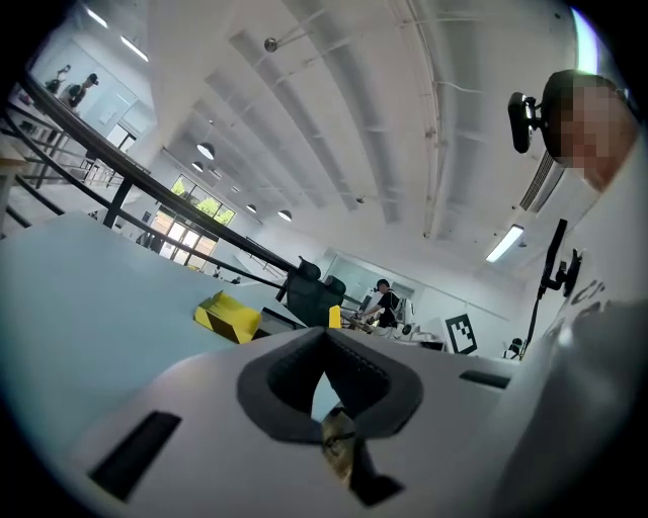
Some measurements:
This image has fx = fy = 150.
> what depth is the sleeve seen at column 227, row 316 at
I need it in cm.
49 cm
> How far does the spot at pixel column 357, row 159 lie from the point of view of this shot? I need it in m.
3.27 m
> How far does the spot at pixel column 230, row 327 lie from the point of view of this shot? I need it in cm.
39 cm
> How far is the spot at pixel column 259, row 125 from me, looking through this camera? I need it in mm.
3238 mm
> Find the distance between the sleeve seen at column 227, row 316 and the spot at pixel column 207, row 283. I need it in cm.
29 cm
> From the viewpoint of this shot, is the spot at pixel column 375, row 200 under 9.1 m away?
yep
